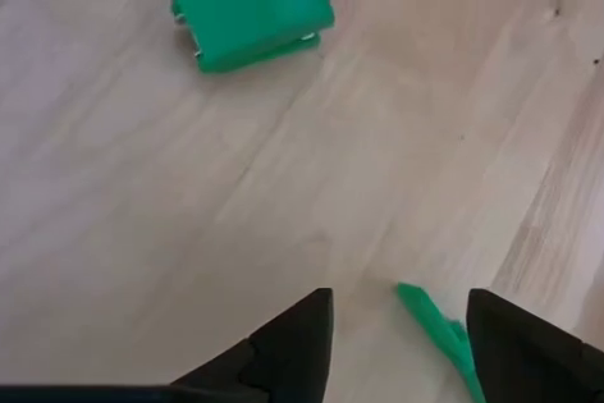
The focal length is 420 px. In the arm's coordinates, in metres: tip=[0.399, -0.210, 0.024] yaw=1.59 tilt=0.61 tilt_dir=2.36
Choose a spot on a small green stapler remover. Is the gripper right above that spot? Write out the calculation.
Small green stapler remover: pixel (255, 30)
Where the gripper would land: (356, 298)
Error right in the picture ≈ -0.037 m
Error up in the picture ≈ 0.071 m
Picture right, in the arm's axes = (cos(yaw), sin(yaw)) = (cos(1.59), sin(1.59)) = (-0.019, 1.000)
Picture up, in the arm's axes = (-sin(yaw), cos(yaw)) = (-1.000, -0.019)
Move = error right × picture right + error up × picture up = -0.037 × (-0.019, 1.000) + 0.071 × (-1.000, -0.019) = (-0.070, -0.038) m
Target = tip + move = (0.399, -0.210) + (-0.070, -0.038) = (0.329, -0.248) m
Distance to move = √((-0.070)² + (-0.038)²) = 0.080 m
Lined up (within 0.02 m)? 0.080 ≥ 0.02, so no
